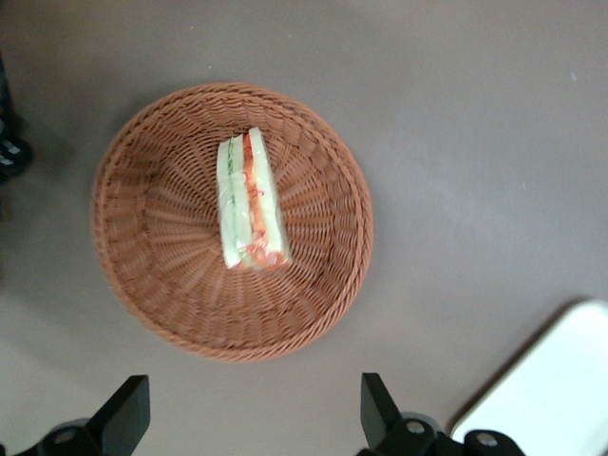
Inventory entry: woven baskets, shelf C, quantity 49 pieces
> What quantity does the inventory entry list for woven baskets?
The entry lists 49 pieces.
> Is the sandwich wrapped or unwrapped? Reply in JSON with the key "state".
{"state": "wrapped"}
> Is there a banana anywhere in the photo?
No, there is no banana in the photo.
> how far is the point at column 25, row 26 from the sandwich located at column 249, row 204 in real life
My estimate is 317 millimetres.
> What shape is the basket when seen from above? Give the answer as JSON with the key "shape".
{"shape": "round"}
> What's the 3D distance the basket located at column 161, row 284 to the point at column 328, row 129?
roughly 259 millimetres
